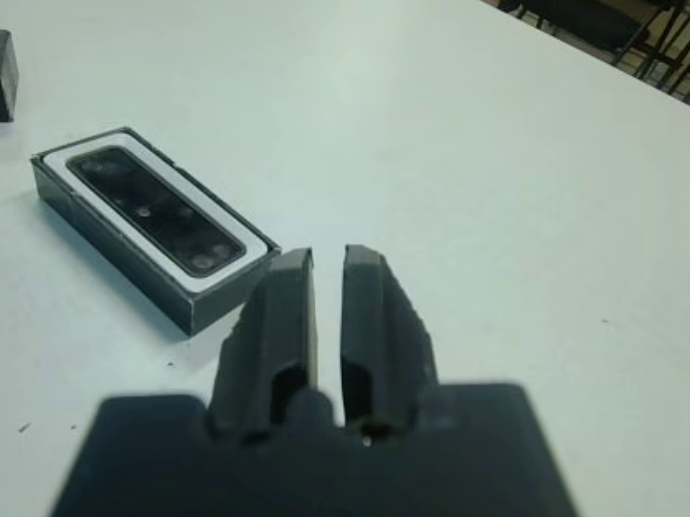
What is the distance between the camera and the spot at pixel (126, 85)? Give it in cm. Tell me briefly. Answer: I'd say 30.5 cm.
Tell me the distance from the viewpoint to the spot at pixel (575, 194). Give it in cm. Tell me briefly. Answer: 34.8 cm from the camera.
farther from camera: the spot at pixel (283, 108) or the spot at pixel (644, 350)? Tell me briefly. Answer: The spot at pixel (283, 108) is the farther one.
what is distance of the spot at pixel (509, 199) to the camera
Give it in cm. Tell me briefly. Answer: Its depth is about 32.2 cm.
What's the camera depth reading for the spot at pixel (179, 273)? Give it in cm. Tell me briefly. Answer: About 18.3 cm from the camera.
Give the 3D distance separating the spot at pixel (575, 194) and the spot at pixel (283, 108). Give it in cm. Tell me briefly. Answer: ~20.9 cm
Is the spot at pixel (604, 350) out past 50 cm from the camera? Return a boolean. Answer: false
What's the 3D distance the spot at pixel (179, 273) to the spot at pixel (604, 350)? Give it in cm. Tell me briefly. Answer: Best guess: 20.5 cm.
